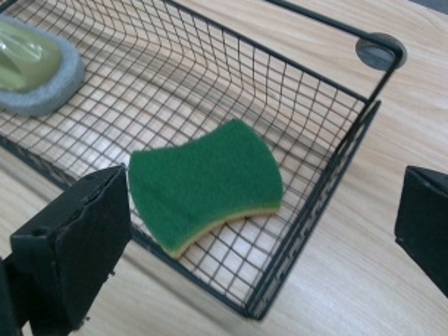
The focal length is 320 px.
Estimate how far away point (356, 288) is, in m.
0.218
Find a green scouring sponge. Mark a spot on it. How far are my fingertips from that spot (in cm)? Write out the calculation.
Where the fingertips would meet: pixel (261, 178), depth ~ 11.2 cm
Green scouring sponge: pixel (204, 182), depth ~ 21.4 cm
Forward = object depth - fingertip depth = 21.4 - 11.2 = 10.2 cm
Right of the fingertips ~ -3.0 cm
Down from the fingertips ~ 0.9 cm
Total distance = sqrt(forward**2 + right**2 + down**2) = sqrt(10.2**2 + (-3.0)**2 + 0.9**2) = 10.7 cm
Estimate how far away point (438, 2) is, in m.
1.234
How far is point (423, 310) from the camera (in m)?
0.212
